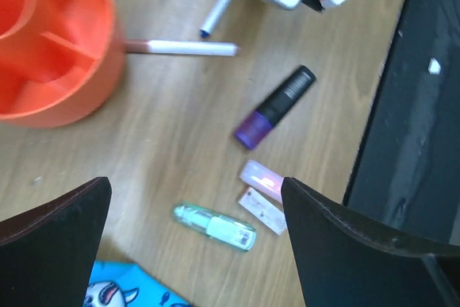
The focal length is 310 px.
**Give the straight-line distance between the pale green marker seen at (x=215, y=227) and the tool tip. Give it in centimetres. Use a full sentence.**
The fingertips are 16.5 centimeters from the pale green marker seen at (x=215, y=227).

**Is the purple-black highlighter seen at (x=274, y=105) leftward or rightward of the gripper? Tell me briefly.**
Right, as far as I can tell.

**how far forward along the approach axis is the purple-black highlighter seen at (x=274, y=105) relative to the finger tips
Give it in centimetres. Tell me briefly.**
Approximately 15.0 centimeters.

